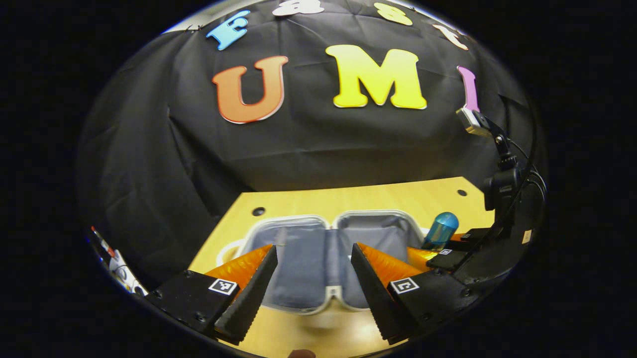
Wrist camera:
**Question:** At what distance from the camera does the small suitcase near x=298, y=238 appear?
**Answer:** About 13.5 inches

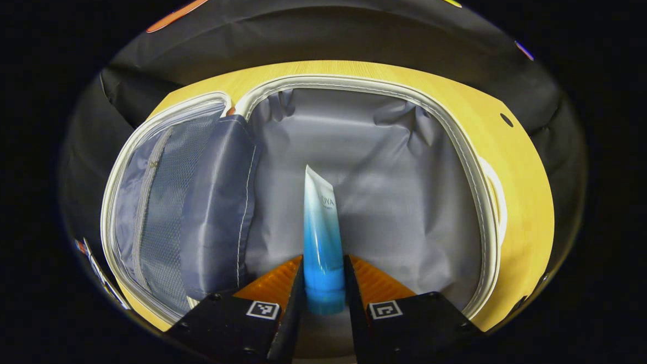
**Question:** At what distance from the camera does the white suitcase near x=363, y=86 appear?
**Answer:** About 6.0 inches

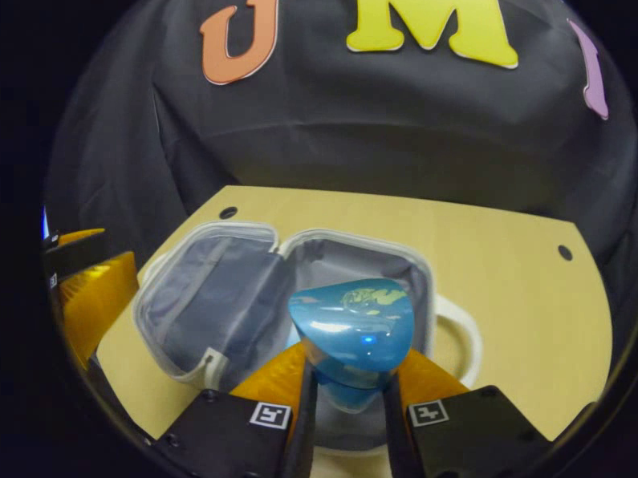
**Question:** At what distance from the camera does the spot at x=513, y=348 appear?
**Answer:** About 10.2 inches

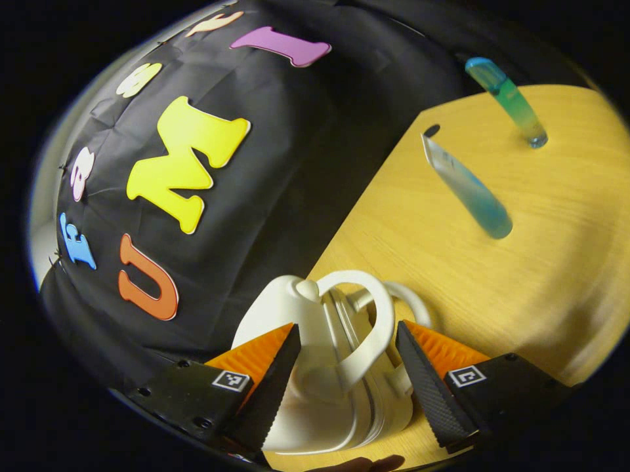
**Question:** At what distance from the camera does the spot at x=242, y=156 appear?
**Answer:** About 16.9 inches

